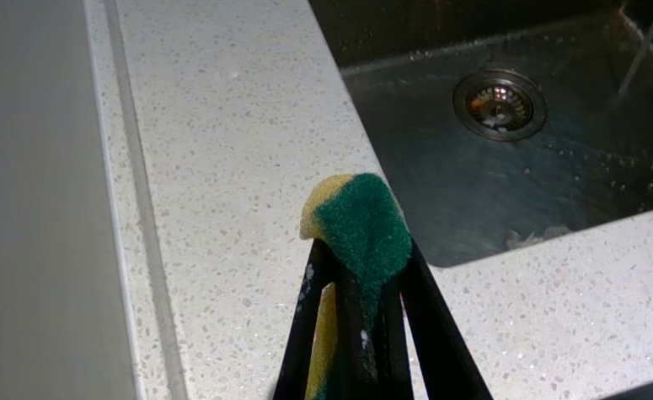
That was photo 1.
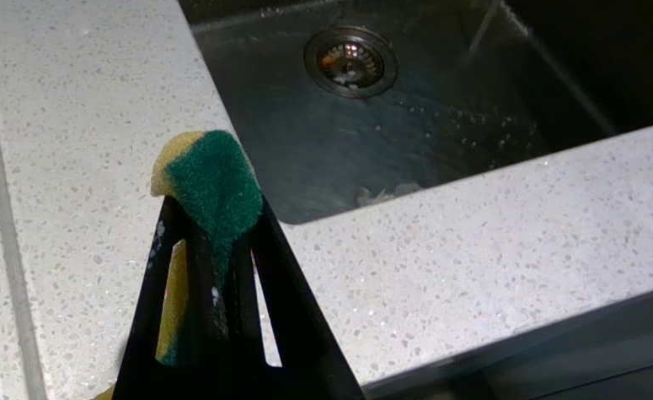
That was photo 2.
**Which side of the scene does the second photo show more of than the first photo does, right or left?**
right

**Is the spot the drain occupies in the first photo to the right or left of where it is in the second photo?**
right

